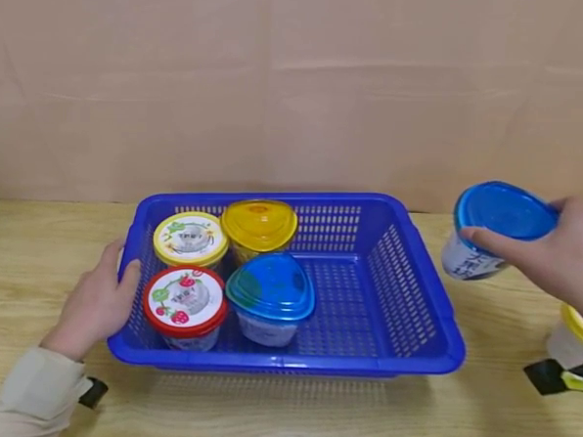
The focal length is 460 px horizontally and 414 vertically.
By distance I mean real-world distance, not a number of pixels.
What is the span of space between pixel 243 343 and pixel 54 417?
244mm

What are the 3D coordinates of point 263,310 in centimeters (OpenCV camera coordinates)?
(-3.1, 10.8, 50.3)

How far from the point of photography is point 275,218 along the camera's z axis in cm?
58.9

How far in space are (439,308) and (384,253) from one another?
131 millimetres

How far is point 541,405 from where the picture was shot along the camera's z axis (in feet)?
1.906

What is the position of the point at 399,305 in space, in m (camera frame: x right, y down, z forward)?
(0.121, 0.112, 0.597)

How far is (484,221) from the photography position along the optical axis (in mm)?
510

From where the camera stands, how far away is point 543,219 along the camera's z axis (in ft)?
1.778

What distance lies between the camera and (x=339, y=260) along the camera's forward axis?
696 millimetres

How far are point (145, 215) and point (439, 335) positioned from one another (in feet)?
1.191

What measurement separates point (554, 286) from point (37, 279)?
0.594 meters

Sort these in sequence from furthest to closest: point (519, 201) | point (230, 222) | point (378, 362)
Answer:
point (230, 222) → point (519, 201) → point (378, 362)

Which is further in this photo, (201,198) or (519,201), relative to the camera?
(201,198)

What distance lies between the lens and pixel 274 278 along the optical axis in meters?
0.518

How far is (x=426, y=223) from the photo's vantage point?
0.814 m

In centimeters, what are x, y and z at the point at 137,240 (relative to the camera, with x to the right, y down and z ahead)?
(-19.3, 3.2, 56.3)

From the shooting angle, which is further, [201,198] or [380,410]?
[201,198]

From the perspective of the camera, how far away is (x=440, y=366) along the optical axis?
1.604ft

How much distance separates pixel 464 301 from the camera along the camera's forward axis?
0.673 m

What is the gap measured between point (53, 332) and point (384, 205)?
1.448ft

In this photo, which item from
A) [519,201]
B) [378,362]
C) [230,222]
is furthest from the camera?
[230,222]

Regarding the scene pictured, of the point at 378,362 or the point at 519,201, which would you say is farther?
the point at 519,201

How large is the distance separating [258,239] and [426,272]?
18.7 cm
